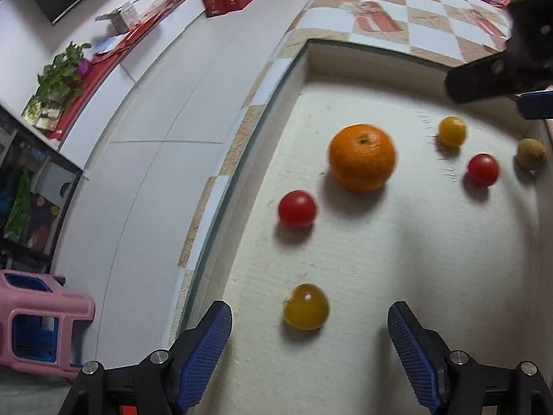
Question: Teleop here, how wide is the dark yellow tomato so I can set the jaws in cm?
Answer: 2 centimetres.

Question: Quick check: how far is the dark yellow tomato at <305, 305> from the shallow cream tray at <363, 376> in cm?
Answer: 5 centimetres.

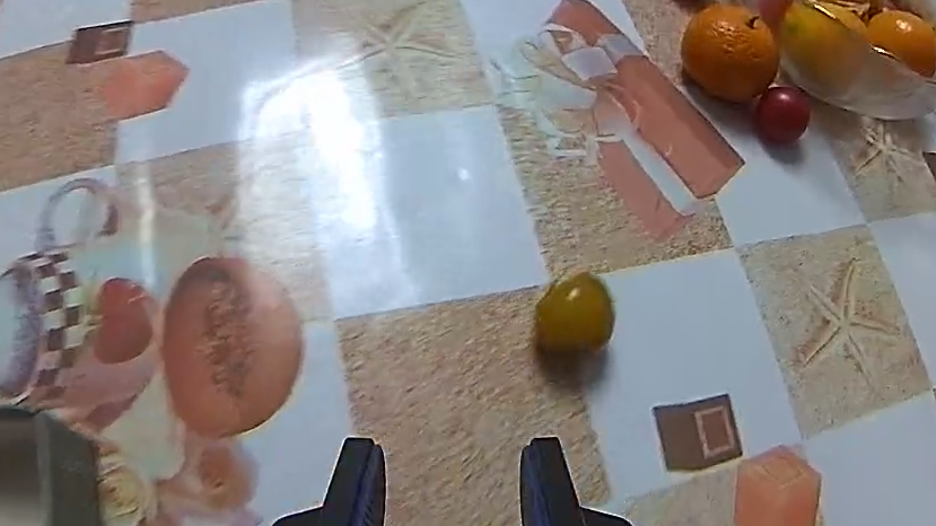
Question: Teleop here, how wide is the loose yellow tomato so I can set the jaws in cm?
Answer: 2 centimetres.

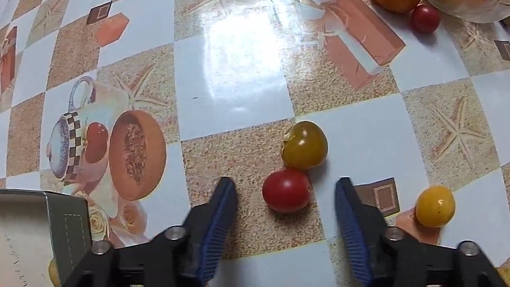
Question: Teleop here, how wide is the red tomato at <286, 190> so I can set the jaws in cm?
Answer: 2 centimetres.

